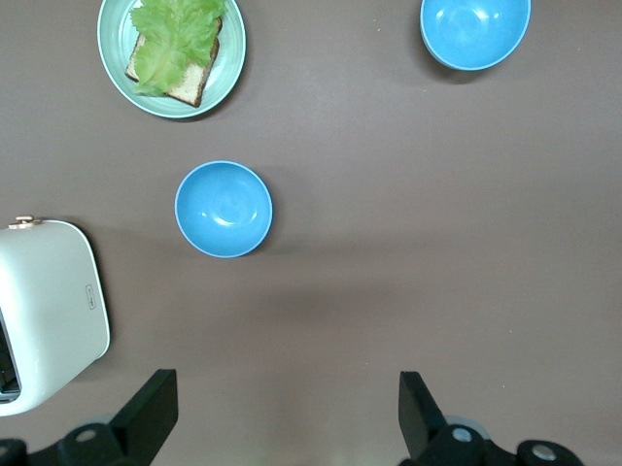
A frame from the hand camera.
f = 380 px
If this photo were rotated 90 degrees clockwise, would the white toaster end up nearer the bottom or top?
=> Top.
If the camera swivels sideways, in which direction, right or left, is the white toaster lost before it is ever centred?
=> Right.
